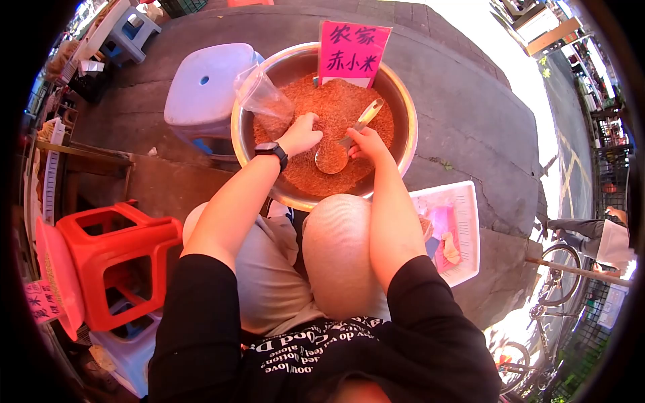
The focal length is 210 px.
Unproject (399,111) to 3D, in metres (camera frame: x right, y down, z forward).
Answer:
(0.175, -0.221, 0.447)

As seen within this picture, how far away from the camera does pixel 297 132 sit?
35.7 centimetres

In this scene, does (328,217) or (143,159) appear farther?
(143,159)

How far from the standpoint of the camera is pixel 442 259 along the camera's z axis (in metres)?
0.689

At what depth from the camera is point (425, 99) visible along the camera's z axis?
84.7 cm

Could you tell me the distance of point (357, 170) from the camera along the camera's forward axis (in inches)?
20.00

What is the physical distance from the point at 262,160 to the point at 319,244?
0.150 meters

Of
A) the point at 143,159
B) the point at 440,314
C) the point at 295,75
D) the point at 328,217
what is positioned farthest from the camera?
the point at 143,159

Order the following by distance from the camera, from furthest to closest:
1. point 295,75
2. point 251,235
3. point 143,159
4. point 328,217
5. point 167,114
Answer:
1. point 143,159
2. point 295,75
3. point 167,114
4. point 251,235
5. point 328,217

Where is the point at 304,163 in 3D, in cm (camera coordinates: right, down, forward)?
(-5.3, -9.1, 47.5)

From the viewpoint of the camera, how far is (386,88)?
44.7 cm

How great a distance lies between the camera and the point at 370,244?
0.281m

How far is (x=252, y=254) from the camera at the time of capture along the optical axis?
31.3 centimetres

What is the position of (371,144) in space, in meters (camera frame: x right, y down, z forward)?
(0.092, -0.121, 0.411)

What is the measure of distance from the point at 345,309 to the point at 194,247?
25.7cm

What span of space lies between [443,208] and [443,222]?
0.177 ft

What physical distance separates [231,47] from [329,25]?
0.297 m

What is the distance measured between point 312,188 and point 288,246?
0.534ft

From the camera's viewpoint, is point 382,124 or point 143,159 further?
point 143,159

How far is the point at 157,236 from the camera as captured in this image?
491mm

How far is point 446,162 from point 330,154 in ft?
2.362

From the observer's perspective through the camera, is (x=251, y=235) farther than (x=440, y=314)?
Yes

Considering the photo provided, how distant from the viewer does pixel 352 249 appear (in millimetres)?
277
